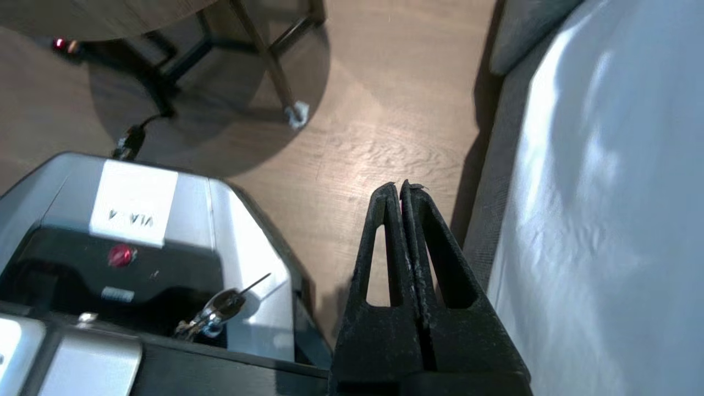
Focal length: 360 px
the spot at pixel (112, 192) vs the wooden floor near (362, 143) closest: The spot at pixel (112, 192).
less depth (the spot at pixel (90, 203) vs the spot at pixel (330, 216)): The spot at pixel (90, 203).
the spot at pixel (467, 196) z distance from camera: 26.2 inches.
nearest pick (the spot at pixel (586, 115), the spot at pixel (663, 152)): The spot at pixel (663, 152).
